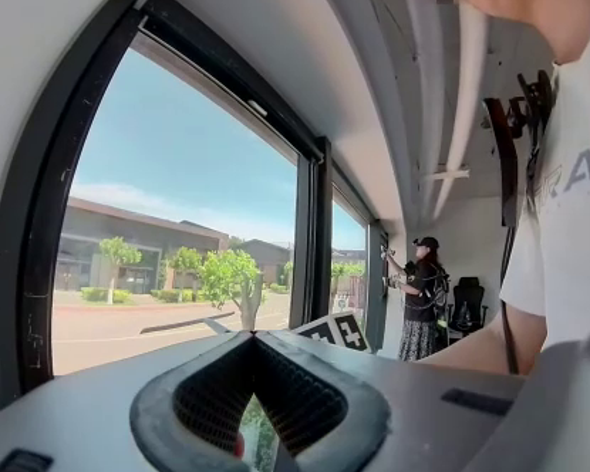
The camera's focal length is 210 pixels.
- How far away from the viewer does the surface at (x=66, y=330) sit, in millimeters? Reply in plain English.
- Measured from the camera, the surface at (x=66, y=330) is 230 mm away.
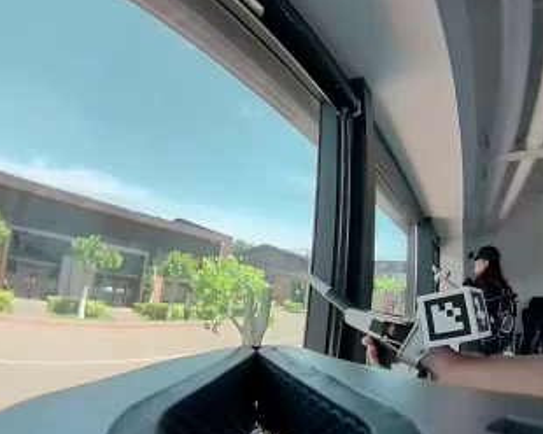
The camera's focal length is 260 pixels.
- How far away from the viewer does the surface at (x=13, y=317) sit, in millimeters? Reply in plain English.
- Measured from the camera, the surface at (x=13, y=317) is 224 mm away.
